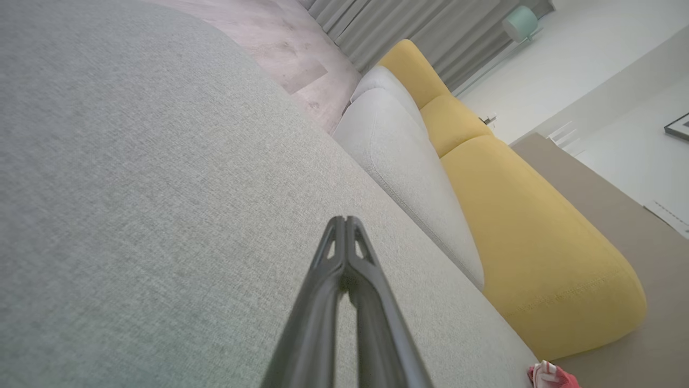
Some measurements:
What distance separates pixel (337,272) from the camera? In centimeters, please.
About 7.6cm from the camera.
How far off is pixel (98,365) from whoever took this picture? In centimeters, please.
Maybe 9.4cm.
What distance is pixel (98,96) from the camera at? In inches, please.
Looks like 6.0in.
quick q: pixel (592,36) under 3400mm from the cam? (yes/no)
yes
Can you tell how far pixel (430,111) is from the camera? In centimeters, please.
236.2cm.
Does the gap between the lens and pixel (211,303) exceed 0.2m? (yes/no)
no
